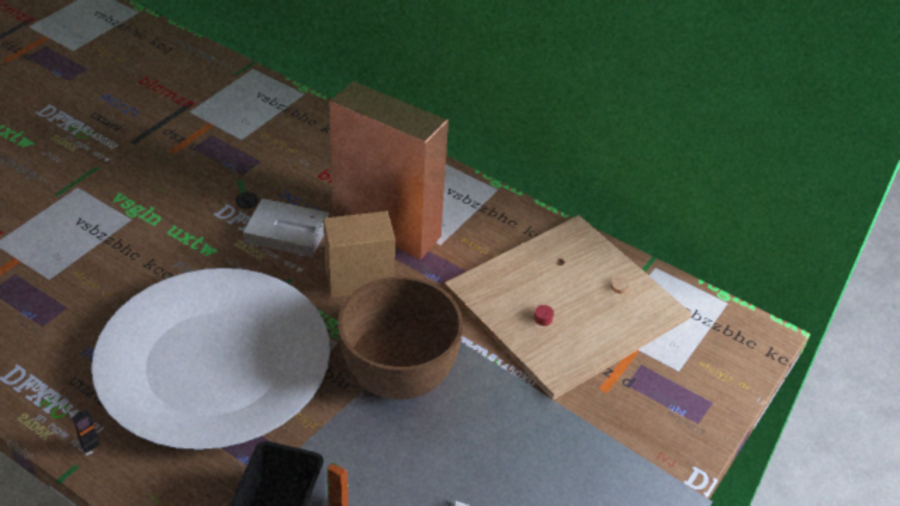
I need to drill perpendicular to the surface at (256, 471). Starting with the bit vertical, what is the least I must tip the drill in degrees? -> 88
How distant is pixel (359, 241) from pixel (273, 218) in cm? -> 16.3
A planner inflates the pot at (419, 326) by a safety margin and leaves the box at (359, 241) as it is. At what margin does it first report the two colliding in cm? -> 4.0
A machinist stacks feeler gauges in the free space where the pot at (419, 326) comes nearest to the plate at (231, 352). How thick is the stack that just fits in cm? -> 1.4
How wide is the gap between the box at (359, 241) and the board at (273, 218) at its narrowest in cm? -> 2.5
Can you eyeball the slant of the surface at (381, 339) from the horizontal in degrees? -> 0
